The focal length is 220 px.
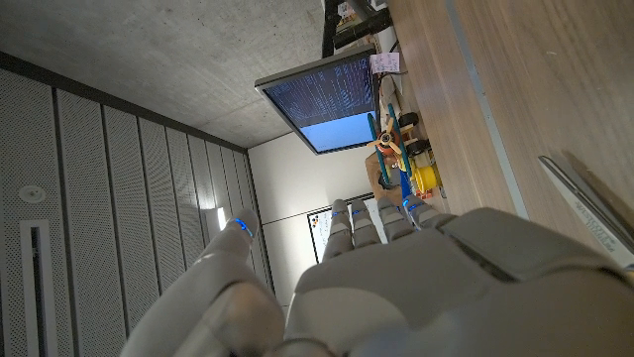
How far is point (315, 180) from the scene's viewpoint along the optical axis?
2.398 m

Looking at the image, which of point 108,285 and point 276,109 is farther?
point 108,285

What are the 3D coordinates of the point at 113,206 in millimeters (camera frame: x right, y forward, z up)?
(-1157, 1241, -90)

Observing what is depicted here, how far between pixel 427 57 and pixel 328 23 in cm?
54.1

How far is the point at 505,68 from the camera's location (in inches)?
8.38

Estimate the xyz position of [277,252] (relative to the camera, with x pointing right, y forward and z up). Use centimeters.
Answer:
(-44.5, 243.6, -64.1)

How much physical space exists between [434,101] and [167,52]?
54.23 inches

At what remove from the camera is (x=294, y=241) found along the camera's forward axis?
239.6 centimetres

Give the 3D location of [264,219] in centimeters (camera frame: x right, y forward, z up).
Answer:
(-60.4, 250.3, -31.6)

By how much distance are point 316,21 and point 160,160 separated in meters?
1.346

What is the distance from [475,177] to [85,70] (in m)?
1.788

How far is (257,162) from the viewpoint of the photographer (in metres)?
2.579

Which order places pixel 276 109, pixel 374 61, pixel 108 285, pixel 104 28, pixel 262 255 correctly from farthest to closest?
pixel 262 255 > pixel 108 285 > pixel 104 28 > pixel 276 109 > pixel 374 61

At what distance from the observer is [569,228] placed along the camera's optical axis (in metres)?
0.190

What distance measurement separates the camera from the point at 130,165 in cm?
137.7

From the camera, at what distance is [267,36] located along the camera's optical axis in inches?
48.64

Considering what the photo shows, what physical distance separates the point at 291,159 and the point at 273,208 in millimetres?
554

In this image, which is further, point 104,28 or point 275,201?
point 275,201

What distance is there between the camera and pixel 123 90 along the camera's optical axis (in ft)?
4.432

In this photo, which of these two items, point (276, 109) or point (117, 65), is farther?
point (117, 65)

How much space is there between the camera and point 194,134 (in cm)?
191.0

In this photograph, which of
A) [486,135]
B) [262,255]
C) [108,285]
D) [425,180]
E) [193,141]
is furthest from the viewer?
[262,255]

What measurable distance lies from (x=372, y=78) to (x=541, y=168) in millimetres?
581
